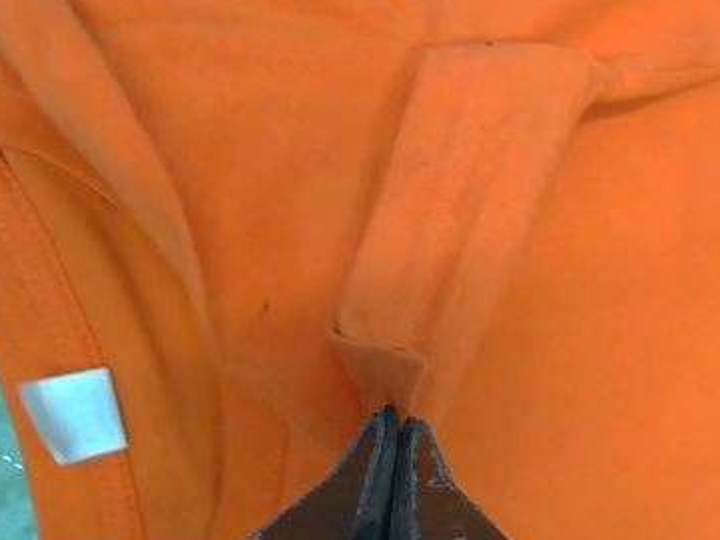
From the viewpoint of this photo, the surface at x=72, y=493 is 24.0 centimeters away.
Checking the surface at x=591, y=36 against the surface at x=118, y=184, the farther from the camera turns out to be the surface at x=591, y=36.
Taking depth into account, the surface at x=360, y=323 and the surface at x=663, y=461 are 14.5 centimeters apart.
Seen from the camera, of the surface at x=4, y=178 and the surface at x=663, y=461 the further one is the surface at x=663, y=461.
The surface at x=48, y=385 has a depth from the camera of 23.3 centimeters.
